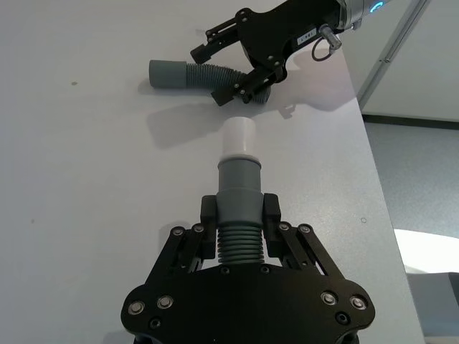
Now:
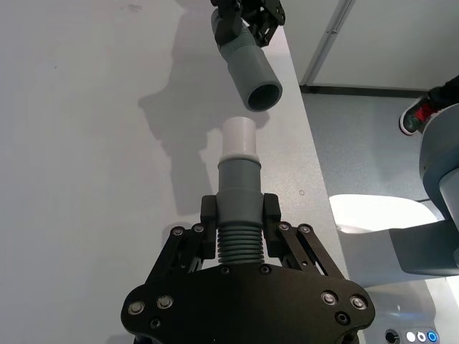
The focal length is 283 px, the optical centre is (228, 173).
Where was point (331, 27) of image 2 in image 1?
[384, 56]
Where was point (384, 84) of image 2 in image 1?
[441, 115]
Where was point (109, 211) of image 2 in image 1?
[171, 222]
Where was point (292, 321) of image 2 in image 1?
on the gripper
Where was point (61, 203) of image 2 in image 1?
[128, 211]
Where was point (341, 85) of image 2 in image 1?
[392, 115]
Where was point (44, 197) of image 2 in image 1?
[113, 204]
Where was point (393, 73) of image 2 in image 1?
[452, 103]
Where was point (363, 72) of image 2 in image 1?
[418, 102]
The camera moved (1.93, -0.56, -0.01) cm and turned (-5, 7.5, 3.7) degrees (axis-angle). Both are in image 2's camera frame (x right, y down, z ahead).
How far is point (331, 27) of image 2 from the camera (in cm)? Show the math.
In image 1: (384, 56)
Lens distortion: small
Without the rotation = (384, 56) rotated by (5, -7.5, -3.7) degrees = (336, 25)
Parallax in x = 336 - 331 = 5 px, too small to triangulate
Depth by eye ≈ 100.8 cm
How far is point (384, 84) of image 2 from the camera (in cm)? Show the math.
In image 1: (441, 115)
Lens distortion: small
Without the rotation = (441, 115) rotated by (5, -7.5, -3.7) degrees = (387, 83)
Parallax in x = 387 - 384 = 3 px, too small to triangulate
Depth by eye ≈ 128.0 cm
